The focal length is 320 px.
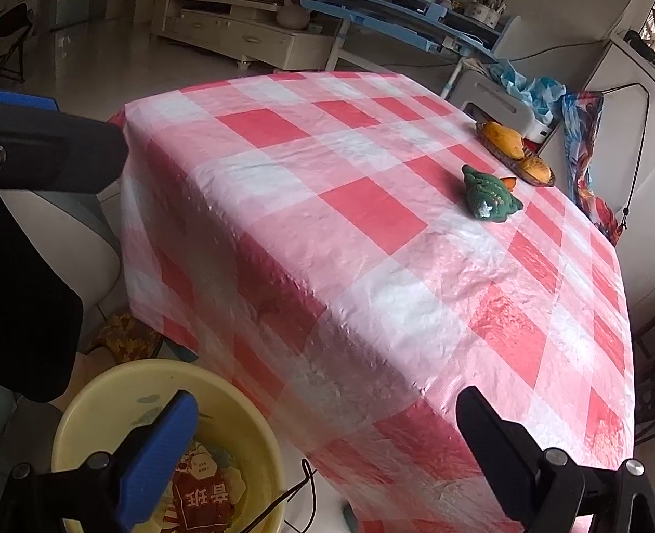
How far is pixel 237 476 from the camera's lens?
1.164 ft

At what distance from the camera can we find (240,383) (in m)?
0.305

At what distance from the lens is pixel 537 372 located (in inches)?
6.09

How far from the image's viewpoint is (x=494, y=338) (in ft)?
0.529

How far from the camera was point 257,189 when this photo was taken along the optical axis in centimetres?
17.7

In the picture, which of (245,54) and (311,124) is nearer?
(311,124)

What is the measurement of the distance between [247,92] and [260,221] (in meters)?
0.188

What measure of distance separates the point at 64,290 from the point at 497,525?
0.452 m

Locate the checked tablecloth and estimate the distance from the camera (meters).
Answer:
(327, 225), 0.176 meters

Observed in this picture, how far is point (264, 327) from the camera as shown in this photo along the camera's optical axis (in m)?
0.191

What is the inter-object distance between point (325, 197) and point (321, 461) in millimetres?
251

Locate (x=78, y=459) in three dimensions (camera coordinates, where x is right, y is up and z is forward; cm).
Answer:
(-24.6, -17.8, 19.7)

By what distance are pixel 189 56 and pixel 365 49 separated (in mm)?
1104

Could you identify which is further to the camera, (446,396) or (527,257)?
(527,257)

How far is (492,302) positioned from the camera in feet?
0.597

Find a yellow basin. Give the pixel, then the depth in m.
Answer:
[83,397], 0.209 m

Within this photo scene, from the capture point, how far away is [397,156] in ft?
0.882

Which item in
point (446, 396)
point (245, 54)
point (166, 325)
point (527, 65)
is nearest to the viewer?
point (446, 396)

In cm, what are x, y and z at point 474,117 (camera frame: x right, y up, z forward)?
(59.5, 62.5, 111.4)

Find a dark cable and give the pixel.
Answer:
(249, 527)
